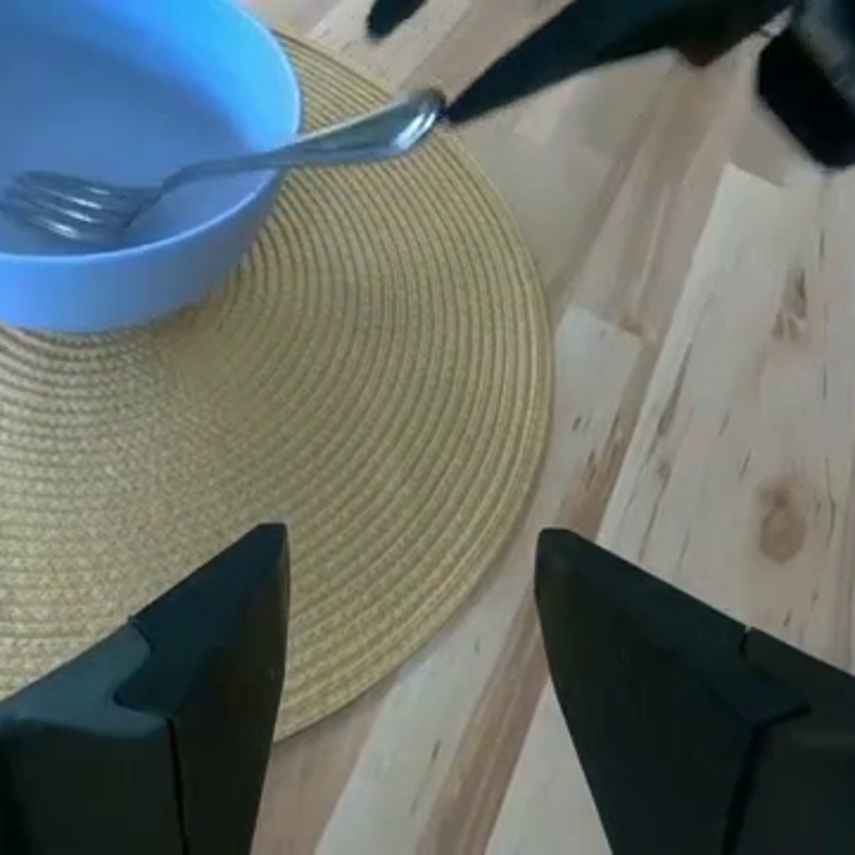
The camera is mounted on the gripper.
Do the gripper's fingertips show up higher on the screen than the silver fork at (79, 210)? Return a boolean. False.
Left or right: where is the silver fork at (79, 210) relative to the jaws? Going by the photo, left.
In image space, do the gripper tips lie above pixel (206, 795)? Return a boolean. True.
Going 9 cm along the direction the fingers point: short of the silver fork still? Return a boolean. True
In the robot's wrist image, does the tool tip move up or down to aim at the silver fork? That's a move up.
